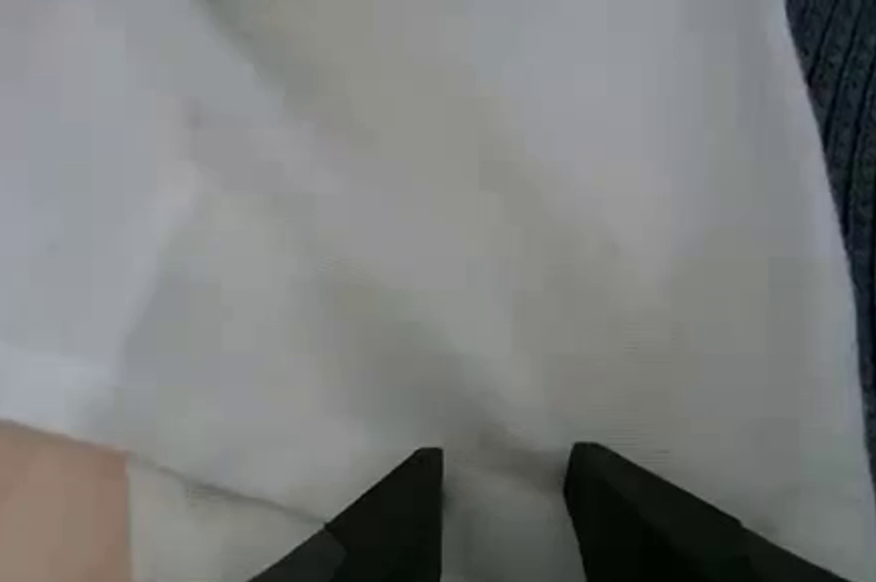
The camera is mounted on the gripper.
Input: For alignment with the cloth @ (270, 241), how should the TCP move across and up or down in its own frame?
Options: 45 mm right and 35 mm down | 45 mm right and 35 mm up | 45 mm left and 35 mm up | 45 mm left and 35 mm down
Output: 45 mm left and 35 mm up
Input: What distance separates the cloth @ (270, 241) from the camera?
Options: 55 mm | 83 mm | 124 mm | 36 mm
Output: 124 mm
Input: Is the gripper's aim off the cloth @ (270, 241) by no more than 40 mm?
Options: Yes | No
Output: No
